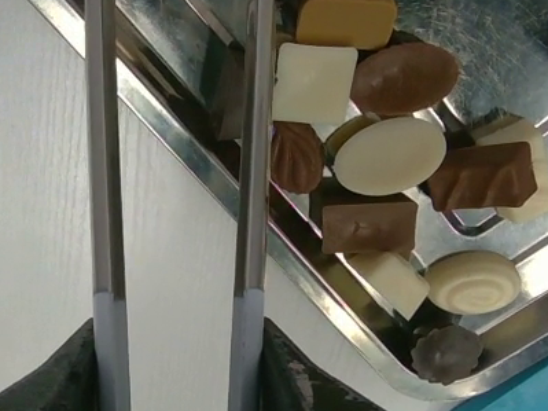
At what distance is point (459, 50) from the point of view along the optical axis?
0.774 ft

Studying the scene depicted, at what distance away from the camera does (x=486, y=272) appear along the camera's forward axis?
0.258 m

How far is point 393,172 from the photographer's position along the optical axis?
0.232 metres

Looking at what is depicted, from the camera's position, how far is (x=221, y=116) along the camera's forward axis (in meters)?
0.234

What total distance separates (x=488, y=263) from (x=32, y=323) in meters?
0.203

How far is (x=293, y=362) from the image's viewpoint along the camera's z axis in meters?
0.109

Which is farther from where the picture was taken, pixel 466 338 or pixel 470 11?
pixel 466 338

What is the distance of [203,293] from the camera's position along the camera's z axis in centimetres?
26.3

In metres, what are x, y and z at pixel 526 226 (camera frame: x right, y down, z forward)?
(0.103, 0.009, 0.264)

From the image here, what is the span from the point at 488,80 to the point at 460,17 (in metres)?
0.026

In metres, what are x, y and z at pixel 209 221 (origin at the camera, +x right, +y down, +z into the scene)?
(-0.028, 0.007, 0.252)

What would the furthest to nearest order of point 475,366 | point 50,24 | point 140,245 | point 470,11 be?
point 475,366
point 140,245
point 470,11
point 50,24

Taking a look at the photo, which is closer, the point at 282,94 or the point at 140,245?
the point at 282,94

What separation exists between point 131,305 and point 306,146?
4.25 inches

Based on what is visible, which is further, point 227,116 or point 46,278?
point 46,278

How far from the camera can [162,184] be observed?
244mm

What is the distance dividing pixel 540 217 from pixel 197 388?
16.9 cm

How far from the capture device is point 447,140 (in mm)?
248

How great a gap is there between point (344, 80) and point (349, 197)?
47 millimetres

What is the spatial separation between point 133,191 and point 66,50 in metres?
0.061

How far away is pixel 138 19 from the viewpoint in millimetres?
221

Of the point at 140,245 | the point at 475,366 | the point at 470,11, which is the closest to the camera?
the point at 470,11

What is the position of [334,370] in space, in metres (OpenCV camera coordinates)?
(0.028, 0.078, 0.283)
